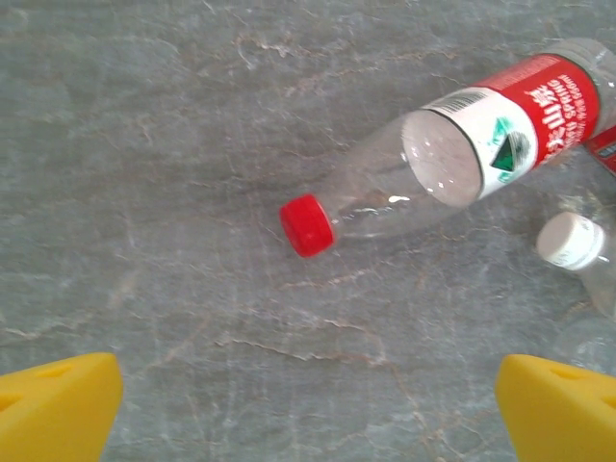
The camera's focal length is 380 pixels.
how far forward along the gripper's axis is the red-labelled bottle relative to the finger tips
Roughly is fine. Reply in plain English. Answer: Close to 13 cm.
Relative to the TCP, is the red-labelled bottle off to the right? Answer: yep
